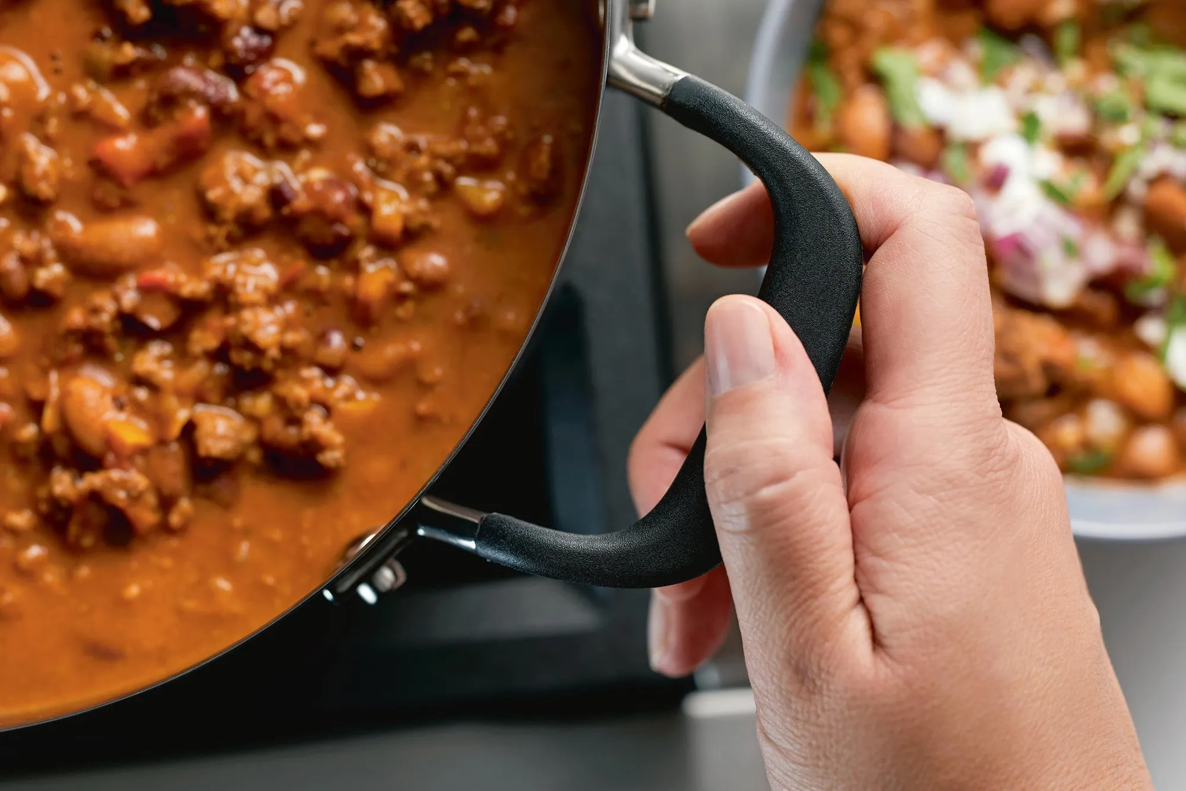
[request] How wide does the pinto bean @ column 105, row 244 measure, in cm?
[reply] Best guess: 1.0 cm.
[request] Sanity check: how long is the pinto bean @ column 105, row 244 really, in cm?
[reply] My estimate is 1.8 cm.
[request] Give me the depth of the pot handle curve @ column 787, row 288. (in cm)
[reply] About 23.8 cm from the camera.
